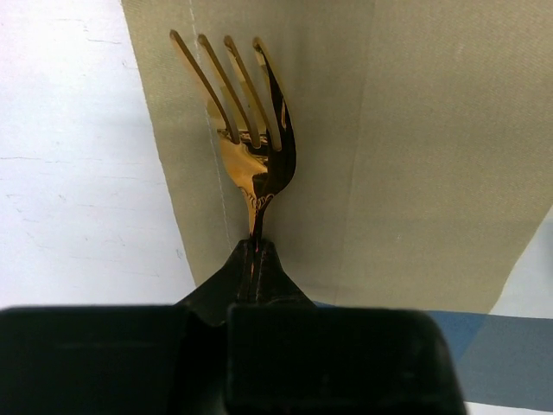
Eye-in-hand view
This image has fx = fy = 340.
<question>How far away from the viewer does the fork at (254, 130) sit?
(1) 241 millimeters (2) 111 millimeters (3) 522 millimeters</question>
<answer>(2)</answer>
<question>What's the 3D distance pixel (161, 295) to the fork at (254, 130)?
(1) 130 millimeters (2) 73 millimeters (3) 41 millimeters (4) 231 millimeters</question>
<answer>(1)</answer>
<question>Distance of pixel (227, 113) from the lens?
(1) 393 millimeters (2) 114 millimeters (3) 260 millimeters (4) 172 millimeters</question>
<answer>(2)</answer>
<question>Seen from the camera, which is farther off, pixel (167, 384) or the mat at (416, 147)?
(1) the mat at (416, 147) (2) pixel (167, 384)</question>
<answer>(1)</answer>
